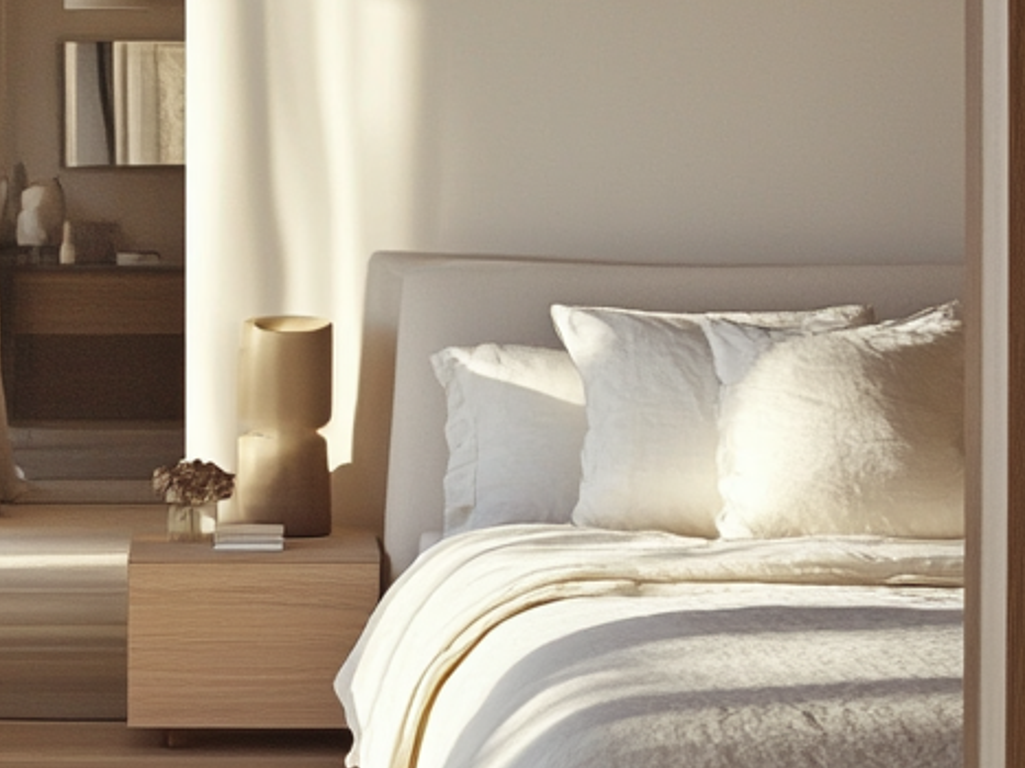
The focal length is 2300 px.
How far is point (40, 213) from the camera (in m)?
5.102
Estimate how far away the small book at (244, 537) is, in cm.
466.4
